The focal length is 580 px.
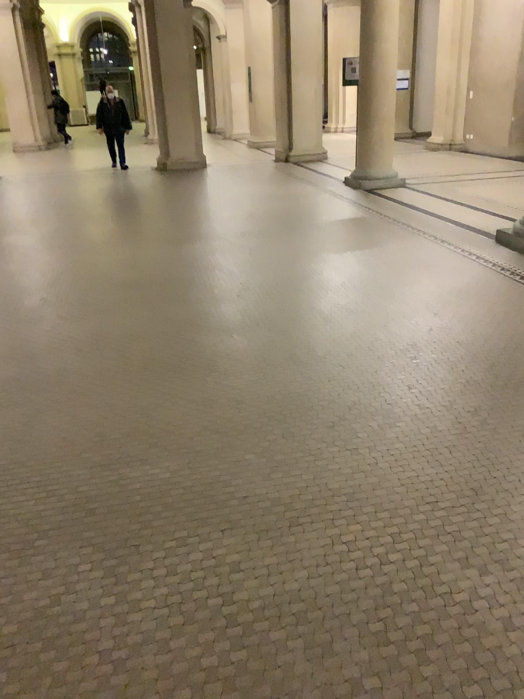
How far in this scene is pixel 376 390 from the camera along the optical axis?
2896mm

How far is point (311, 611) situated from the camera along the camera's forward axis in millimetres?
1680

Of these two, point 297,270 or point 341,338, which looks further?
point 297,270

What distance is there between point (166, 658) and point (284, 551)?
0.51 meters

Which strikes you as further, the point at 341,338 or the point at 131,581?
the point at 341,338

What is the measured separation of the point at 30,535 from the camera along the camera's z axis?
2027 mm

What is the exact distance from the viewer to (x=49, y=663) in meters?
1.55

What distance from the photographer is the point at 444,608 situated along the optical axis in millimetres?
1667

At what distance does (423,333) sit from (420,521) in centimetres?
172

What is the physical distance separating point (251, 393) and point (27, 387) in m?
1.21

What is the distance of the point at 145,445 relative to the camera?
2539 mm

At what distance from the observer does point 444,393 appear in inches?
112

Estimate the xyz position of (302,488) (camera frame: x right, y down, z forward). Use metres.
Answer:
(0.16, 0.56, 2.21)

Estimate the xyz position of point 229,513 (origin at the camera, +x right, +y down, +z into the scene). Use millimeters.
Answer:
(-114, 619, 2094)

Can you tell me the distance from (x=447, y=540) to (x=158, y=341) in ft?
7.20

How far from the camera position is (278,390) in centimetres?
295

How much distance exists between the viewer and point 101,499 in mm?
2193

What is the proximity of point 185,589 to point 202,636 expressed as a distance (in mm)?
186

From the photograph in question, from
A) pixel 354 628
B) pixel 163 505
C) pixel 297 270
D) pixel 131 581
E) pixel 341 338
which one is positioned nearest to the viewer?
pixel 354 628

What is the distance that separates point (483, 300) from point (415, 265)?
37.0 inches

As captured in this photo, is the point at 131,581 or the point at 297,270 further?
the point at 297,270

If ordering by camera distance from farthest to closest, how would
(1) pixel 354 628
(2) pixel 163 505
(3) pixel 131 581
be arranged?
(2) pixel 163 505
(3) pixel 131 581
(1) pixel 354 628

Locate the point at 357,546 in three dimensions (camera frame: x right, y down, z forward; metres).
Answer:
(0.32, 0.67, 1.92)
